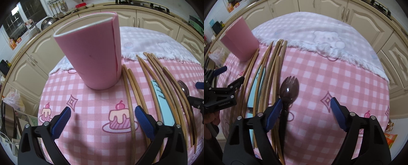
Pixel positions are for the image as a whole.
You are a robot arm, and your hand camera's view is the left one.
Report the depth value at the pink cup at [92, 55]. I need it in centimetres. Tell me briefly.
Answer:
The depth of the pink cup at [92, 55] is 7.5 centimetres.
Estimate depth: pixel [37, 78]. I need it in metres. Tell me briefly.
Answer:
In camera coordinates, pixel [37, 78] has a depth of 0.766 metres.
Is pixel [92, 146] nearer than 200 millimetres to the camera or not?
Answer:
Yes.
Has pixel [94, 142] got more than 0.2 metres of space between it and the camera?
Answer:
No.
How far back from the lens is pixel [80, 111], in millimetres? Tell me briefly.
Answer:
Pixel [80, 111] has a depth from the camera of 128 millimetres.
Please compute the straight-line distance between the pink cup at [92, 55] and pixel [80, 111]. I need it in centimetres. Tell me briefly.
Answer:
Measured in 3D, the distance from the pink cup at [92, 55] to pixel [80, 111] is 9.7 centimetres.
